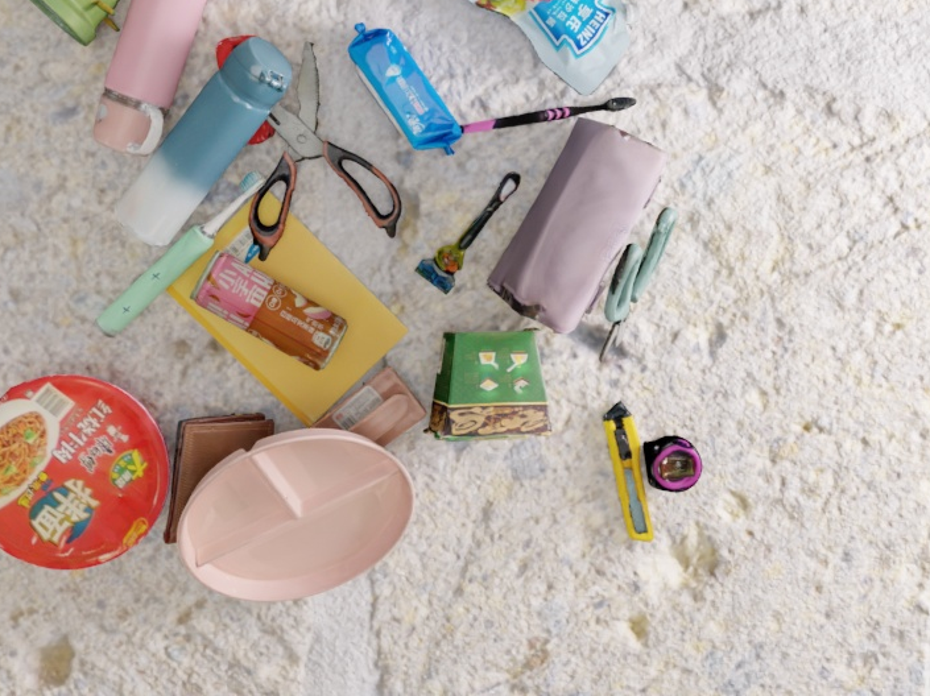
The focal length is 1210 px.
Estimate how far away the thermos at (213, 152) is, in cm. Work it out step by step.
Edges: (276, 48), (133, 234)
Real size across the line of sight ≈ 22.0 cm
Size in pixels = √((276 - 133)² + (234 - 48)²) = 235 px
Distance from the camera = focal length × real size / size in pixels = 1210 × 22.0 / 235 = 113.3 cm
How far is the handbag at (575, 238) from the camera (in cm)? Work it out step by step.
Edges: (628, 133), (526, 316)
Real size across the line of sight ≈ 20.2 cm
Size in pixels = √((628 - 526)² + (316 - 133)²) = 210 px
Distance from the camera = focal length × real size / size in pixels = 1210 × 20.2 / 210 = 116.4 cm
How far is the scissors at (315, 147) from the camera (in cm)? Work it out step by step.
Edges: (313, 44), (260, 258)
Real size across the line of sight ≈ 21.5 cm
Size in pixels = √((313 - 260)² + (258 - 44)²) = 220 px
Distance from the camera = focal length × real size / size in pixels = 1210 × 21.5 / 220 = 118.2 cm
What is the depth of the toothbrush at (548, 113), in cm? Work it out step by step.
Edges: (461, 128), (636, 100)
Real size across the line of sight ≈ 17.8 cm
Size in pixels = √((636 - 461)² + (128 - 100)²) = 177 px
Distance from the camera = focal length × real size / size in pixels = 1210 × 17.8 / 177 = 121.7 cm
